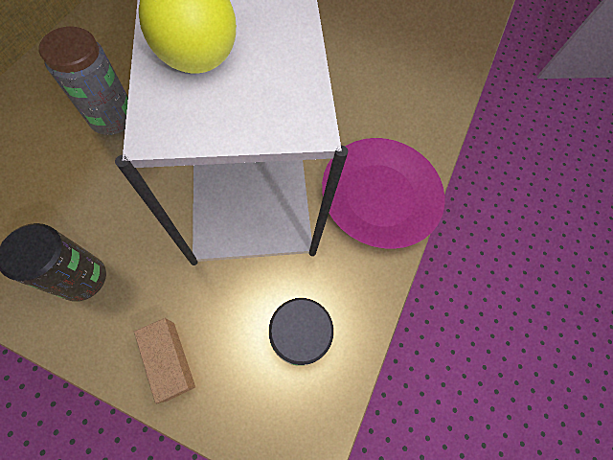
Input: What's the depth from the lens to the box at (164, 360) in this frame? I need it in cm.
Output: 43.4 cm
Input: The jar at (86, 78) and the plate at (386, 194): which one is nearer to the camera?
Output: the jar
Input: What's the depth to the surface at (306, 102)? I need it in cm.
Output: 31.7 cm
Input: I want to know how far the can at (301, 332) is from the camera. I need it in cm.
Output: 46.9 cm
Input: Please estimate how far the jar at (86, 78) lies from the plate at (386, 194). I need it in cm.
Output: 45.9 cm
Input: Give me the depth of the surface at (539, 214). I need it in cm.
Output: 131.7 cm
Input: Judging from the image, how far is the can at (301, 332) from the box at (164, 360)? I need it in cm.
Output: 16.8 cm
